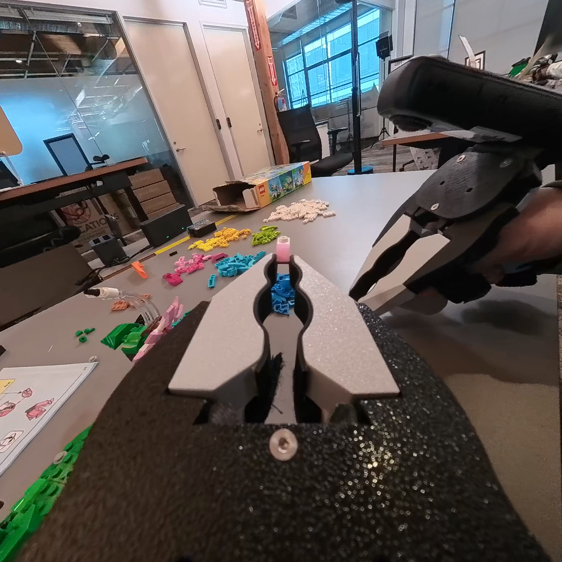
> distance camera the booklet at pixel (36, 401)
roughly 22.5 centimetres
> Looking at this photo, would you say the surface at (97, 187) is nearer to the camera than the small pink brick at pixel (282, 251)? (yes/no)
no
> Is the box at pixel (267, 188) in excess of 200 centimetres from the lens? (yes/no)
no
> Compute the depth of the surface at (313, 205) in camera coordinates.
roughly 54.6 centimetres
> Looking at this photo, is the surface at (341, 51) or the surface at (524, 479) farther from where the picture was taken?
the surface at (341, 51)
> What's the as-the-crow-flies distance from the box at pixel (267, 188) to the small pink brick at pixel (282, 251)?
roughly 54.9 centimetres
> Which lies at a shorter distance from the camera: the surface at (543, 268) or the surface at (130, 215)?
the surface at (543, 268)
